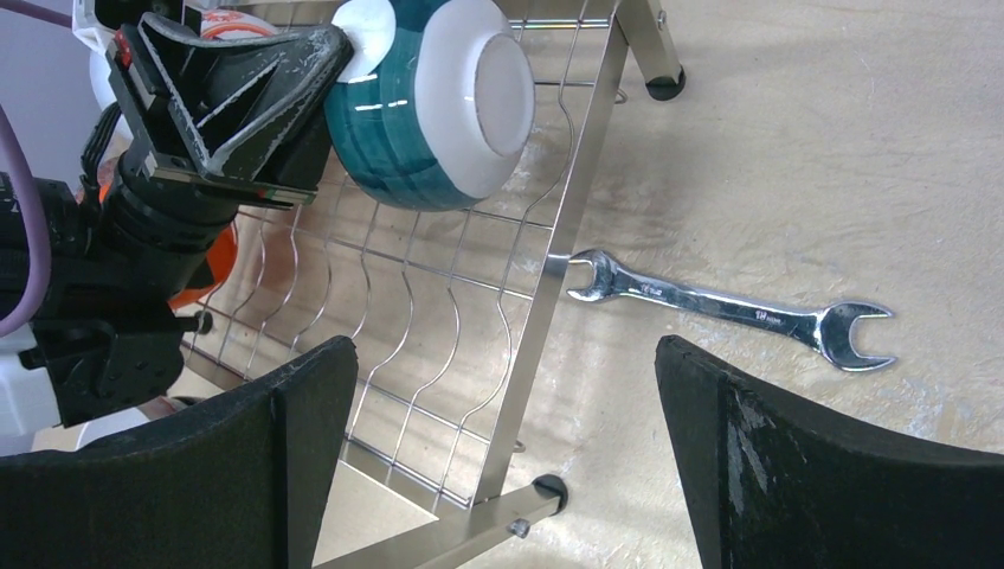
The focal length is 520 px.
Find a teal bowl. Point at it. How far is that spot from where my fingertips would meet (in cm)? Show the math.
Where the fingertips would meet: pixel (506, 345), depth ≈ 15.0 cm
Teal bowl: pixel (430, 113), depth ≈ 21.2 cm
Ahead = object depth − fingertip depth = 21.2 − 15.0 = 6.2 cm
Right of the fingertips ≈ -3.2 cm
Down from the fingertips ≈ -8.9 cm
Straight-line distance = √(ahead² + right² + down²) = √(6.2² + (-3.2)² + (-8.9)²) = 11.3 cm
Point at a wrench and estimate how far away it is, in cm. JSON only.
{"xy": [821, 328], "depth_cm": 25.7}
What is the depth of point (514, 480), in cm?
32.3
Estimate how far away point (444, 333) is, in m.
0.364
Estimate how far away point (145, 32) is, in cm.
23.9
